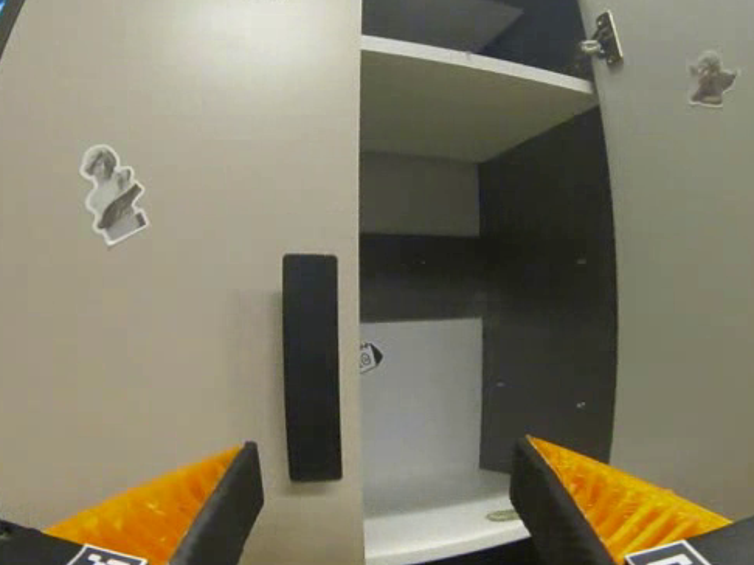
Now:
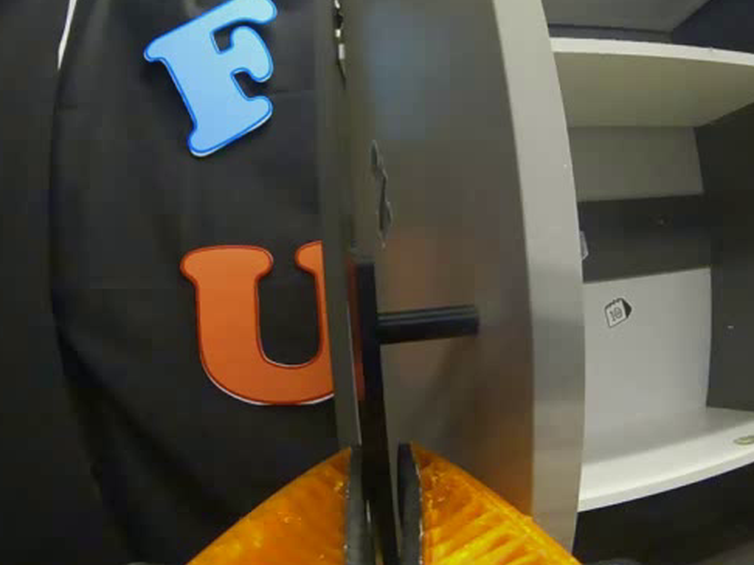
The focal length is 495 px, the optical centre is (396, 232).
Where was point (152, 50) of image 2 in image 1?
out of view
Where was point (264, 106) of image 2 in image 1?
hidden
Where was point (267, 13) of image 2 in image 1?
hidden
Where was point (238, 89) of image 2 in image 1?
hidden
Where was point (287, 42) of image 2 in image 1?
hidden
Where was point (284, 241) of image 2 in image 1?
hidden
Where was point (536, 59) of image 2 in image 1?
moved
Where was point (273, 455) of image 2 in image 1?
hidden
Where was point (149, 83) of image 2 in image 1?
out of view
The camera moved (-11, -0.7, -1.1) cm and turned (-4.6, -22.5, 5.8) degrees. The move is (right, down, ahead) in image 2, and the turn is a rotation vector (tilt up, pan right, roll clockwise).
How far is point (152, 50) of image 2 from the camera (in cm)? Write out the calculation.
In image 1: out of view, so can't triangulate
Depth ≈ 68.7 cm
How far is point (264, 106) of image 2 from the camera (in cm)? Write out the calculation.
In image 1: hidden, so can't triangulate
Depth ≈ 67.7 cm
